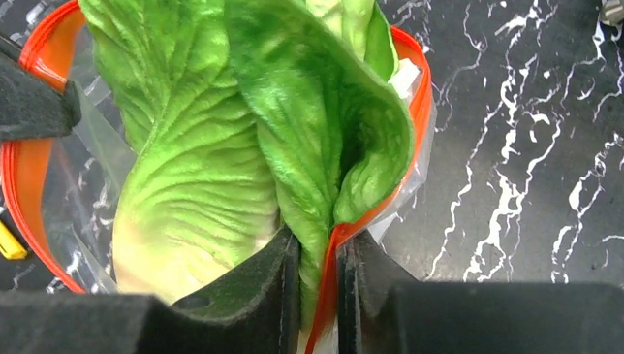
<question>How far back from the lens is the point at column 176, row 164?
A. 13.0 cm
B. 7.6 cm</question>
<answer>A</answer>
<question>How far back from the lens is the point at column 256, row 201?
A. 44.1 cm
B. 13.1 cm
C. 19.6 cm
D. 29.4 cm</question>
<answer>B</answer>
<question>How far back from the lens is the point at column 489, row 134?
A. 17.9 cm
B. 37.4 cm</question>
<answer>B</answer>
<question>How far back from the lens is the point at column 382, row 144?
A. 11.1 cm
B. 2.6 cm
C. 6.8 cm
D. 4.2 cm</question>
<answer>A</answer>
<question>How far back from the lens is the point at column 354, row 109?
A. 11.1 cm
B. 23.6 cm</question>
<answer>A</answer>
